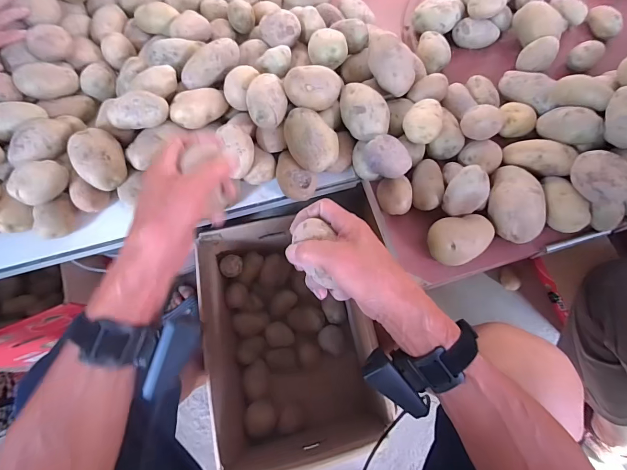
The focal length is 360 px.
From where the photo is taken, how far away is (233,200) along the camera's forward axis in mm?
522

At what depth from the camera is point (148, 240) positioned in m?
0.311

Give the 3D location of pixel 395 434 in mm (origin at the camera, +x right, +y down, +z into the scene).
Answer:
(180, 429, 795)

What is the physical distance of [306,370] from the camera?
31.33 inches

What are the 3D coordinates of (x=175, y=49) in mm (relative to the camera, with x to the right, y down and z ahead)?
(-202, -273, 519)

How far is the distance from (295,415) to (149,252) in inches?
23.17

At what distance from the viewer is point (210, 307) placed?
679 millimetres

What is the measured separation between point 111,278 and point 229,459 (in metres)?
0.428

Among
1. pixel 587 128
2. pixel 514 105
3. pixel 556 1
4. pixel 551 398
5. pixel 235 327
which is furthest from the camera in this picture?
pixel 235 327

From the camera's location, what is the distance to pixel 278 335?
81.3 centimetres

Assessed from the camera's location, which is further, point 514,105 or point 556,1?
point 556,1

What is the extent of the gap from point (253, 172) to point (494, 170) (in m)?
0.344

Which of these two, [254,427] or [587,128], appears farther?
[254,427]

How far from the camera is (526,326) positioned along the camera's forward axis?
86.0cm

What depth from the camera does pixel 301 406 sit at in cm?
77.4

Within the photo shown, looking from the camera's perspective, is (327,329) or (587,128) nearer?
(587,128)

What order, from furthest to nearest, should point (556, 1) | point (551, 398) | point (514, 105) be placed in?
point (556, 1) > point (514, 105) > point (551, 398)

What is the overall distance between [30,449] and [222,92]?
0.441m

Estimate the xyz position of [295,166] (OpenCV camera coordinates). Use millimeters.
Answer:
(-25, -98, 505)

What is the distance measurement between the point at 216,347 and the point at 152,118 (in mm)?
402

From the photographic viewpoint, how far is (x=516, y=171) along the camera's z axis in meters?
0.481

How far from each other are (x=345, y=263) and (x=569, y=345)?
1.988 ft

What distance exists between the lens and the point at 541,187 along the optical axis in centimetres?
46.1
